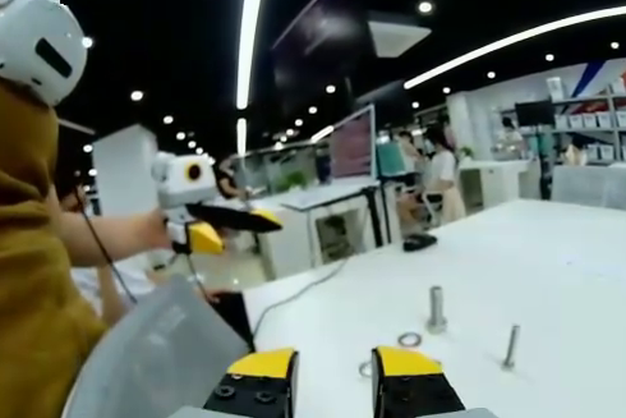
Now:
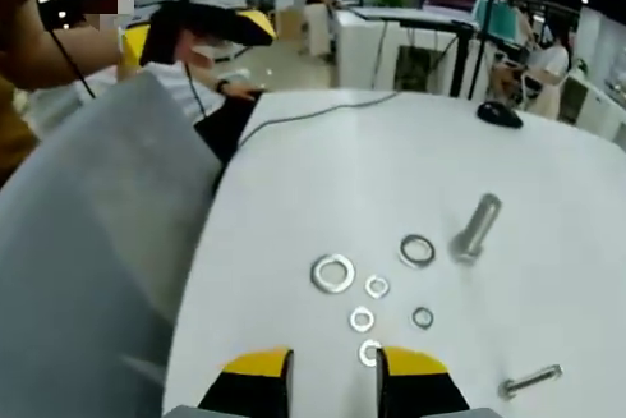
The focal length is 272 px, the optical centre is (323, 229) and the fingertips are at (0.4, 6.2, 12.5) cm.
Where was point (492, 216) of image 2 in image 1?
[440, 296]
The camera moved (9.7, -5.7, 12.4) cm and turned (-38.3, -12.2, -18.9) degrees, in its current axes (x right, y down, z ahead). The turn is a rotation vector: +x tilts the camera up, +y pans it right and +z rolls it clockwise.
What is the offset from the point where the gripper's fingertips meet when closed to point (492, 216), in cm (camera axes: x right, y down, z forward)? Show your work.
Match in image 1: (440, 296)
Lens distortion: too large to triangulate
Depth by eye ~ 17.8 cm
Right of the camera ~ 12.9 cm
Down from the camera ~ -1.0 cm
Offset = (right, down, depth) - fingertips = (12.9, -1.0, 17.8) - (0.4, 6.2, 12.5) = (12.5, -7.2, 5.3) cm
Is that point where the fingertips would close? no
